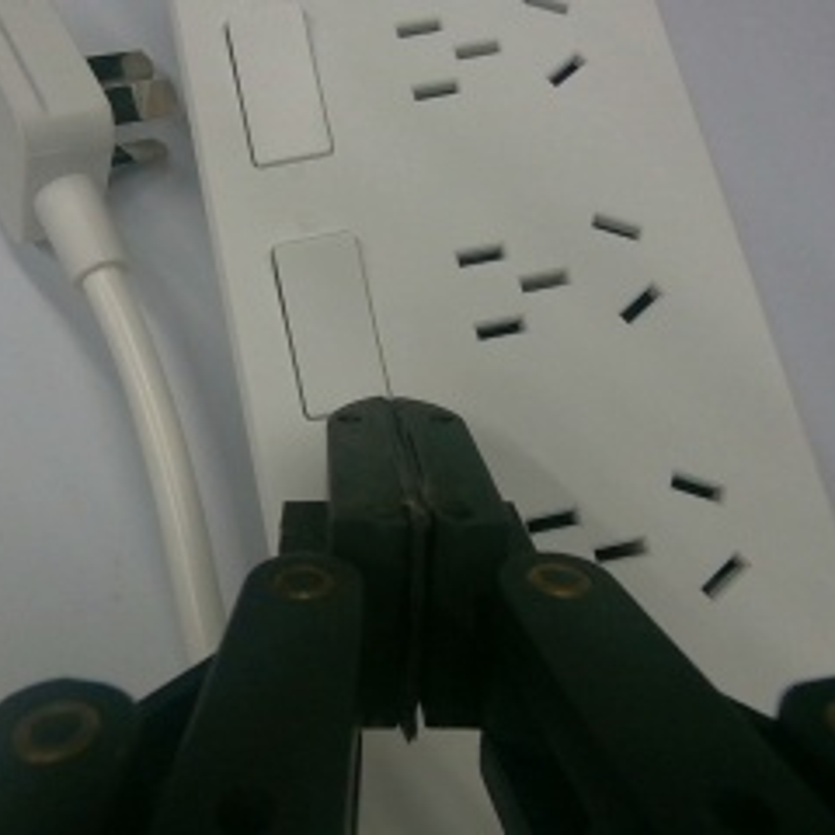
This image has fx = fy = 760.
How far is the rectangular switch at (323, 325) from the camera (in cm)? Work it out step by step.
True span ≈ 1.4 cm
Opposite edges: (286, 334), (374, 315)
Apparent span = √((374 − 286)² + (334 − 315)²) = 90 px
Distance from the camera = focal length × true span ÷ apparent span = 760 × 1.4 ÷ 90 = 11.8 cm
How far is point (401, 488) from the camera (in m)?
0.08
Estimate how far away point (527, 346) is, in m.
0.12
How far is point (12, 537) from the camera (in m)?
0.14
